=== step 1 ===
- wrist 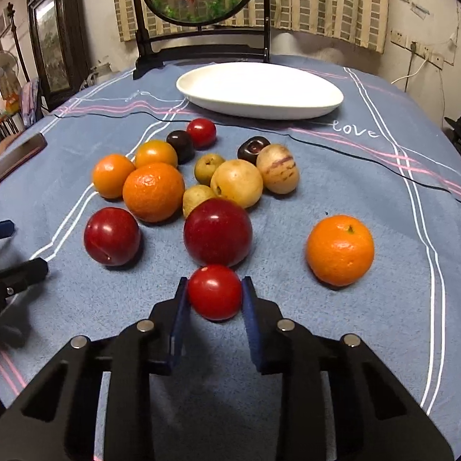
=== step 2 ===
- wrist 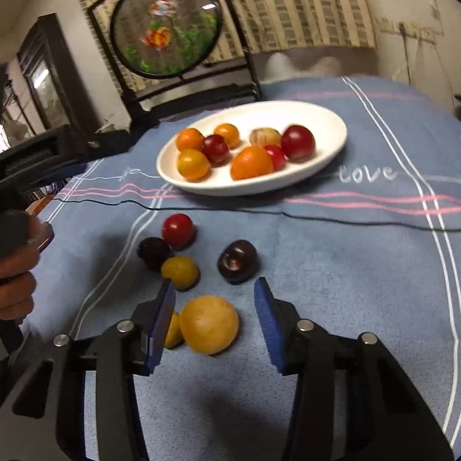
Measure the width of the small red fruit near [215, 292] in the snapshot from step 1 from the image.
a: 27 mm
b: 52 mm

a

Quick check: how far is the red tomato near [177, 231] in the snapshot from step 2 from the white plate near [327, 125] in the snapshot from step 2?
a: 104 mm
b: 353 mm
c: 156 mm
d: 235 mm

d

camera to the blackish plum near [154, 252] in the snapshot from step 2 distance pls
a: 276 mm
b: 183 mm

b

